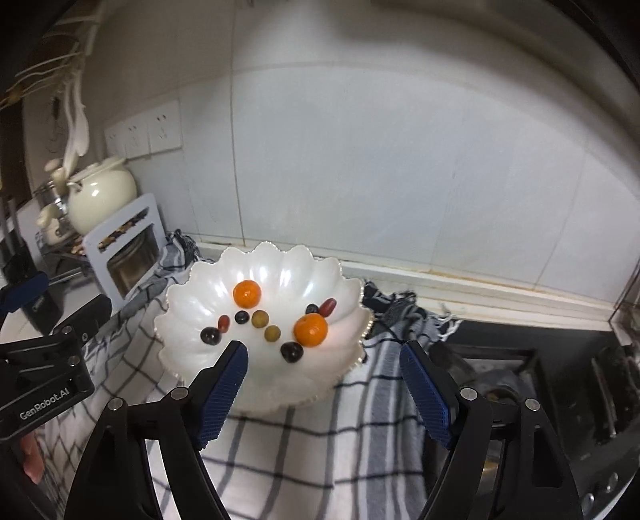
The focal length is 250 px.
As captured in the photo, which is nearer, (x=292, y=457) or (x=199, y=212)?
(x=292, y=457)

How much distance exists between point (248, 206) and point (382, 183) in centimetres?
22.4

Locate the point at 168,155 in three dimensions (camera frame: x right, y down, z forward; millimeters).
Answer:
(-289, -221, 352)

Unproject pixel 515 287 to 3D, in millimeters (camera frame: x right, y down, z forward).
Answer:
(384, 25, 383)

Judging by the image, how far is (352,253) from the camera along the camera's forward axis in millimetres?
418

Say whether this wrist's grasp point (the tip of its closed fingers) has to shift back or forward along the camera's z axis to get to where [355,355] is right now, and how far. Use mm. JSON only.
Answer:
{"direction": "forward", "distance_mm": 129}

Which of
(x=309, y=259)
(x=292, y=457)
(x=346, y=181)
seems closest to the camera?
(x=292, y=457)

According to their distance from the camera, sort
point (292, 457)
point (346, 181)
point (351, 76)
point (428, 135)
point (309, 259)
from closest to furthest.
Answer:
point (292, 457), point (351, 76), point (428, 135), point (346, 181), point (309, 259)

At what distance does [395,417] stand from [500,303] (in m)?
0.325

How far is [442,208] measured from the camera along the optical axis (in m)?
0.335

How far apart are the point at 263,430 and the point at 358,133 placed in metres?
0.392

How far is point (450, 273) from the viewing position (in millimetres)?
401

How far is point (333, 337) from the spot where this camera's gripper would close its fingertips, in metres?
0.208

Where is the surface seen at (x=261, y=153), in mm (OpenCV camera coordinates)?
(-95, -185, 335)

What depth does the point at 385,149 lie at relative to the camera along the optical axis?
0.989 feet

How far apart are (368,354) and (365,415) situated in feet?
0.314

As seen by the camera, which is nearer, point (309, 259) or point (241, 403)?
point (241, 403)

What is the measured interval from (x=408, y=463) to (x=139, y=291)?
481 mm

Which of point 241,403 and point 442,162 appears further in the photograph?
point 442,162

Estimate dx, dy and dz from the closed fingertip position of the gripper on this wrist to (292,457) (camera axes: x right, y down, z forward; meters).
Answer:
(-0.035, 0.161, 0.083)

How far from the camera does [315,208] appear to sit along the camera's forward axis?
14.94 inches

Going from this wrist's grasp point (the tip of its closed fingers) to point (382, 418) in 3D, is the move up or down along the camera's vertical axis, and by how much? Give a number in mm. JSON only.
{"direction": "down", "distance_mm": 128}

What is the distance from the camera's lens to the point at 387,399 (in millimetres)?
263

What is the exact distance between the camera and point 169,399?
2.56 inches

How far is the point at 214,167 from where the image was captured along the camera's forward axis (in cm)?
36.0

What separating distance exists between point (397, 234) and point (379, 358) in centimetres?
19.4

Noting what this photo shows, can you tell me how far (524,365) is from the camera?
0.242m
